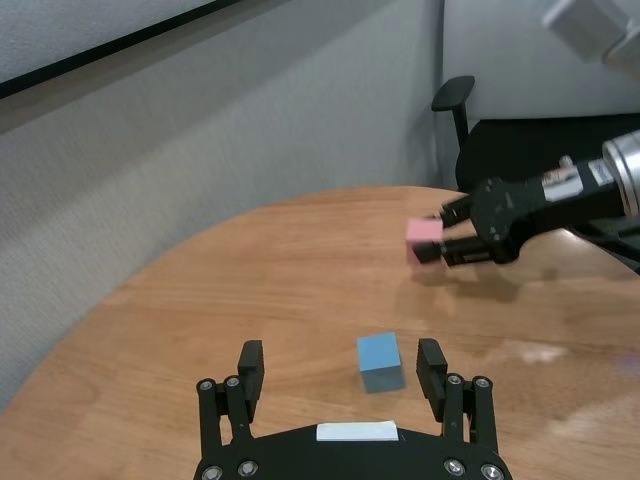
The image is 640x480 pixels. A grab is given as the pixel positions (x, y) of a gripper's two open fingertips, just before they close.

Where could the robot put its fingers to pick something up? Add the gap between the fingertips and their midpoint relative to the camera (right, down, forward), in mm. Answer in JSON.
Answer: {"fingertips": [[349, 374], [416, 363]], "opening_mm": 52, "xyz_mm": [52, 97, 304]}

